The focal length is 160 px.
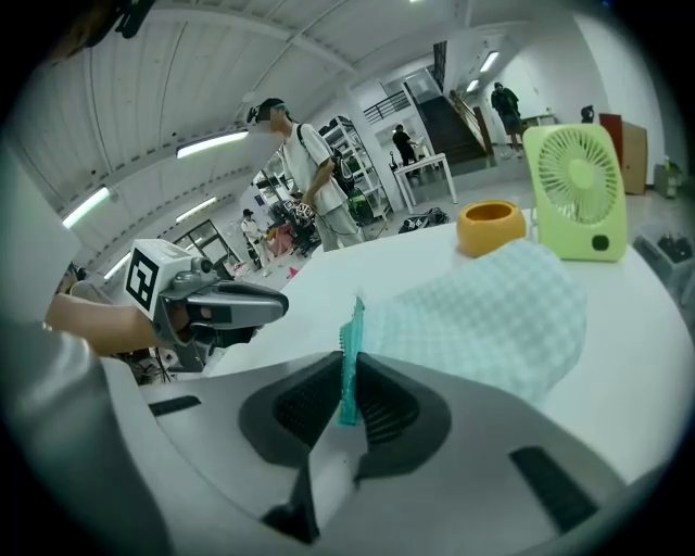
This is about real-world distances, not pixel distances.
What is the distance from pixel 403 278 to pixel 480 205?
0.170 metres

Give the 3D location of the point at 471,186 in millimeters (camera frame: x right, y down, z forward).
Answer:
(2128, -1547, 2252)

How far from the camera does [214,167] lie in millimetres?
2687

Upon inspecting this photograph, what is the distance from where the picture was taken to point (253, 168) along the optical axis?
391.0 cm

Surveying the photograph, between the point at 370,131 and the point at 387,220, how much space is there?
1.705m

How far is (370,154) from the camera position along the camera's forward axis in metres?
2.636

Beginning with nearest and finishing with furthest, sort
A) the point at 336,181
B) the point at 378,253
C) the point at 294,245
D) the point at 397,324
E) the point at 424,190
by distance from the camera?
the point at 397,324
the point at 378,253
the point at 336,181
the point at 424,190
the point at 294,245

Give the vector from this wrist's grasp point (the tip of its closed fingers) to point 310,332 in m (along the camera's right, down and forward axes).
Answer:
(-0.054, 0.037, 0.139)

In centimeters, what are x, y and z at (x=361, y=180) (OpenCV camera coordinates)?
(21.6, -170.5, 271.9)

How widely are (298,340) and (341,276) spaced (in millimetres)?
158

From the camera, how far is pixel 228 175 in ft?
11.437

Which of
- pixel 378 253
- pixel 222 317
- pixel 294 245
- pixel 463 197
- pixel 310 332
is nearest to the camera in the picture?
pixel 222 317

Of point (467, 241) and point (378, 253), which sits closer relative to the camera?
point (467, 241)

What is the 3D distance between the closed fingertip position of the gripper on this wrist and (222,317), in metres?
0.124

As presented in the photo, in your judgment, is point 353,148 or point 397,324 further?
point 353,148

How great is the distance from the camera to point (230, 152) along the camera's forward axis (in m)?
2.571

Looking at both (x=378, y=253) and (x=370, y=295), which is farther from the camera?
(x=378, y=253)

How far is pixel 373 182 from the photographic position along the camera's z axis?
107.49 inches

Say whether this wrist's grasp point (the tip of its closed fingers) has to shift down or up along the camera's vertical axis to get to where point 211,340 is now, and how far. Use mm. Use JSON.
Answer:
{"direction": "down", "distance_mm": 24}

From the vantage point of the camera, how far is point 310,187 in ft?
3.668

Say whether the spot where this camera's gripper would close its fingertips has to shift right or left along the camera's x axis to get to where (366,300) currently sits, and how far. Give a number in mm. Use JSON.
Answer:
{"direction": "right", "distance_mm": 33}

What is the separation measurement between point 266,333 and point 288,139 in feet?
4.500

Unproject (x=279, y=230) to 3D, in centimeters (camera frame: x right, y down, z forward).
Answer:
(-155.0, -99.8, 344.7)

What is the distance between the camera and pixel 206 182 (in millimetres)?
3048

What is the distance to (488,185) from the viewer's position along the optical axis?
6.877 feet

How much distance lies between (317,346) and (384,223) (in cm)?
284.8

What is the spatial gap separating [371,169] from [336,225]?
7.549ft
